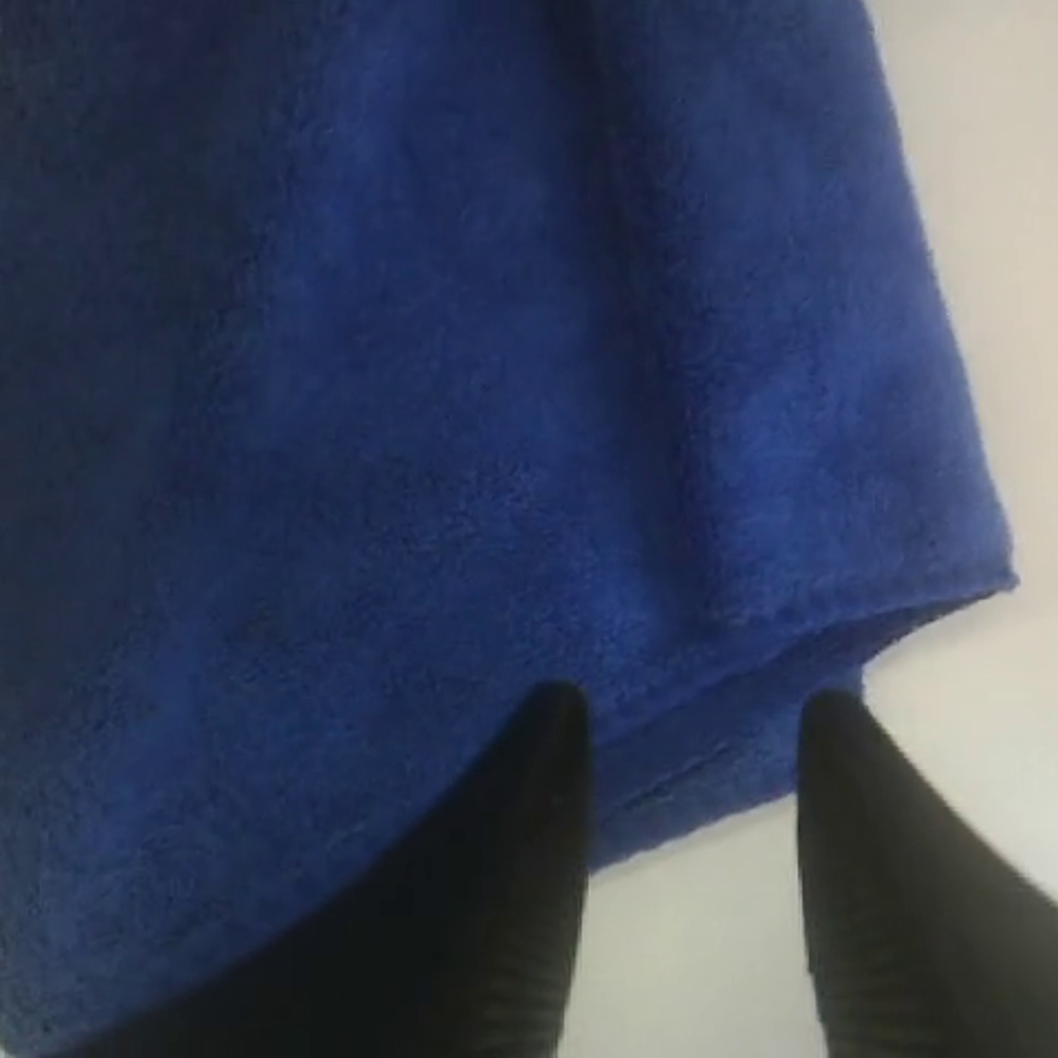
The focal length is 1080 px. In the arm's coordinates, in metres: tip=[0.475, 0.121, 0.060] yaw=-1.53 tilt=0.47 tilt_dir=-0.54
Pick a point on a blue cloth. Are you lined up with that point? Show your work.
Blue cloth: at (463, 351)
Where the gripper would land: (620, 711)
Gap right in the picture: about -0.023 m
Gap up in the picture: about 0.050 m
Picture right, in the arm's axes = (cos(yaw), sin(yaw)) = (cos(-1.53), sin(-1.53)) = (0.041, -0.999)
Picture up, in the arm's axes = (-sin(yaw), cos(yaw)) = (0.999, 0.041)
Move = gap right * picture right + gap up * picture up = -0.023 * (0.041, -0.999) + 0.050 * (0.999, 0.041) = (0.049, 0.025) m
Target = tip + move = (0.475, 0.121) + (0.049, 0.025) = (0.524, 0.146) m
Distance to move = sqrt(0.049^2 + 0.025^2) = 0.055 m
Lined up (within 0.02 m)? 0.055 >= 0.02, so no
